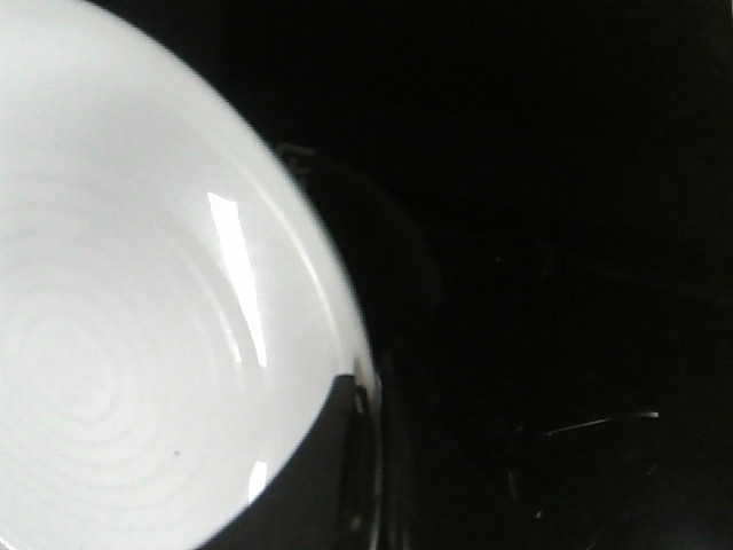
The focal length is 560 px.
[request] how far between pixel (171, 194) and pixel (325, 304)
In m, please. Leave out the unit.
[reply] 0.042
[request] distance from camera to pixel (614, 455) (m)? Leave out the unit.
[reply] 0.167
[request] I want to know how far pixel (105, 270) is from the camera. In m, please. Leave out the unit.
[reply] 0.131
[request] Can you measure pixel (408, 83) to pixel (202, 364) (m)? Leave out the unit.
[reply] 0.106
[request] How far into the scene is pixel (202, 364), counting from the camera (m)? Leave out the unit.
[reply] 0.129
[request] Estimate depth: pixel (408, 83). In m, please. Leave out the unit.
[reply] 0.178
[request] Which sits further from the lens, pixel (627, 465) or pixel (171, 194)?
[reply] pixel (627, 465)
